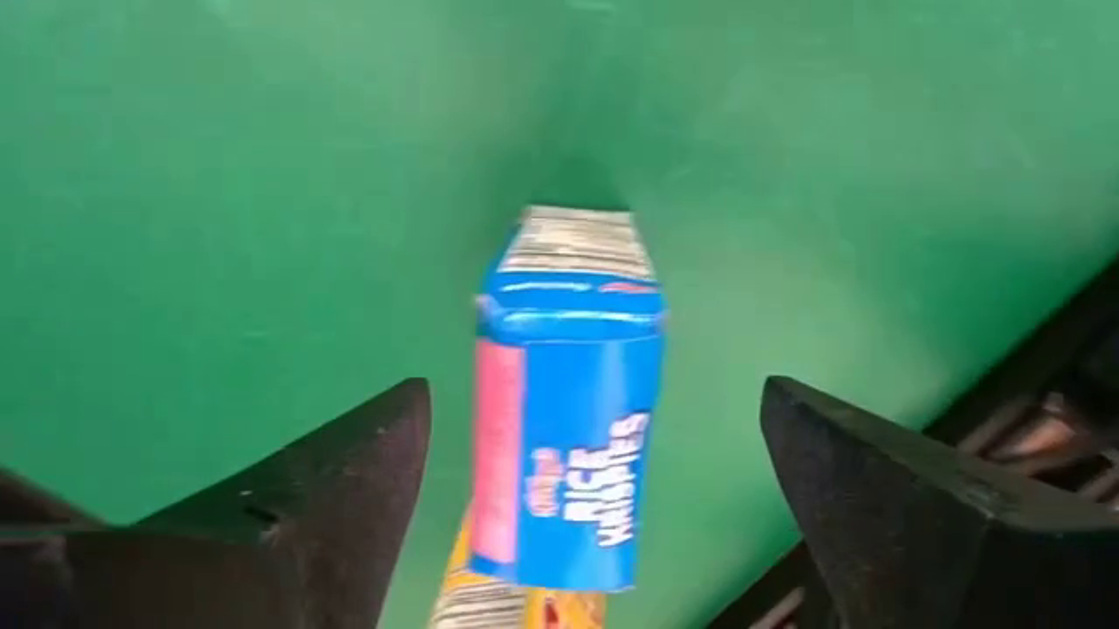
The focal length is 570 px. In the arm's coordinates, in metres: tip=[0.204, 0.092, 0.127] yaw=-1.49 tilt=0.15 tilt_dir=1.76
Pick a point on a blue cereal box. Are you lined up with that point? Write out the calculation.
Blue cereal box: at (569, 350)
Spot straight below the gripper: (616, 387)
Gap right in the picture ≈ -0.010 m
Gap up in the picture ≈ 0.007 m
Picture right, in the arm's axes = (cos(yaw), sin(yaw)) = (cos(-1.49), sin(-1.49)) = (0.081, -0.997)
Picture up, in the arm's axes = (-sin(yaw), cos(yaw)) = (0.997, 0.081)
Move = gap right * picture right + gap up * picture up = -0.010 * (0.081, -0.997) + 0.007 * (0.997, 0.081) = (0.006, 0.011) m
New position = tip + move = (0.204, 0.092) + (0.006, 0.011) = (0.210, 0.103) m
Length of the move = sqrt(0.006^2 + 0.011^2) = 0.013 m
Lined up (within 0.02 m)? 0.013 < 0.02, so yes
